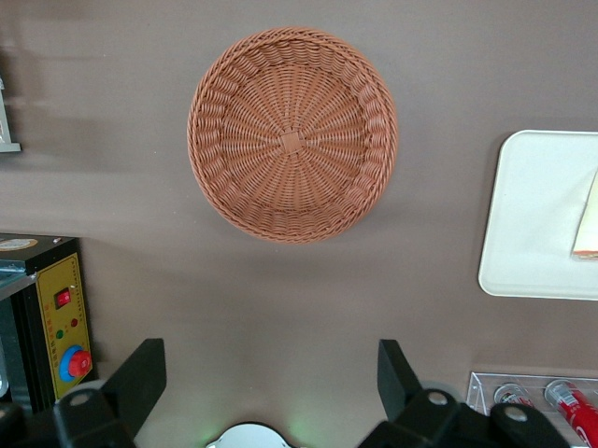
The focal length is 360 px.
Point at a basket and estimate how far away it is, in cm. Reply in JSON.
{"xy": [293, 134], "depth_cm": 53.8}
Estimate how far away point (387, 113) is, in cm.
48.3
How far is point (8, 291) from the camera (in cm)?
48.0
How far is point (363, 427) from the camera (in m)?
0.693
